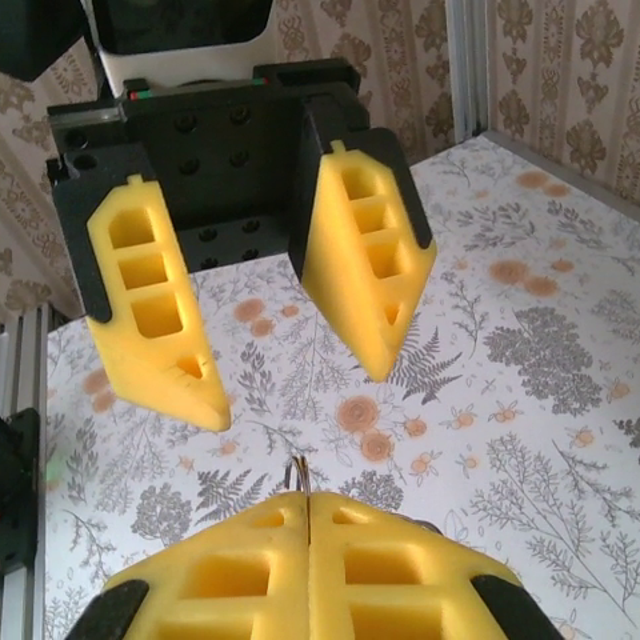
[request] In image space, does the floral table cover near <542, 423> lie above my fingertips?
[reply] yes
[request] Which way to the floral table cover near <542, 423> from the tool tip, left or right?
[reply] right
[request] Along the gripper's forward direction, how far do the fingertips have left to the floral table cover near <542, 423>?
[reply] 11in
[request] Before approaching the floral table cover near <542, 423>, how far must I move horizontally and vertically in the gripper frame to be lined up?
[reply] right 8in, down 8in
